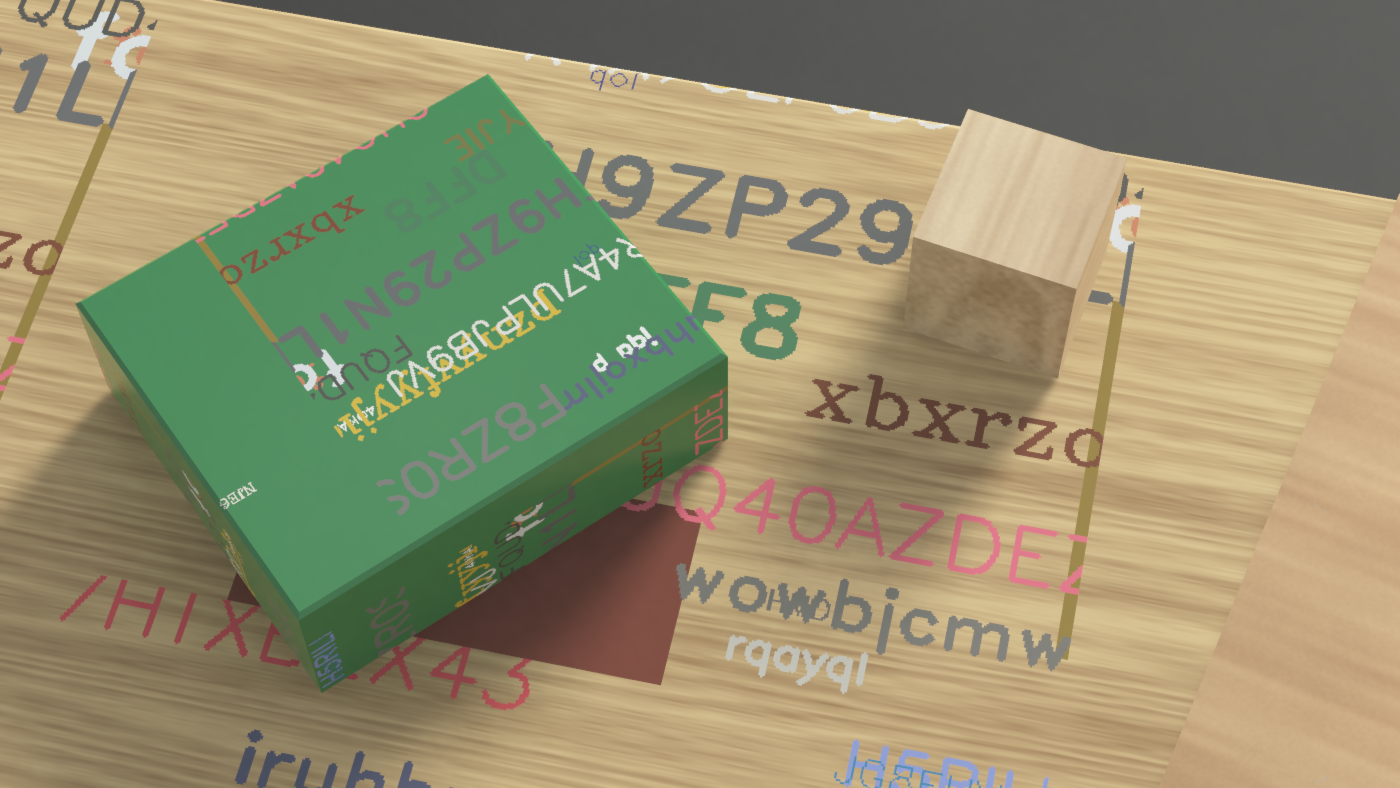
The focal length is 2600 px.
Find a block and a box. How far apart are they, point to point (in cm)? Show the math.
Block: pixel (1012, 242), depth ≈ 43.4 cm
Box: pixel (408, 376), depth ≈ 42.1 cm
Gap across the image ≈ 10.2 cm
Depth gap = 43.4 - 42.1 = 1.3 cm
Straight-line distance = sqrt(gap across the image^2 + depth gap^2) = sqrt(10.2^2 + 1.3^2) = 10.3 cm
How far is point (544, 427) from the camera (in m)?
0.42
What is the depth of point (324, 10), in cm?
160.6
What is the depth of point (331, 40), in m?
0.49
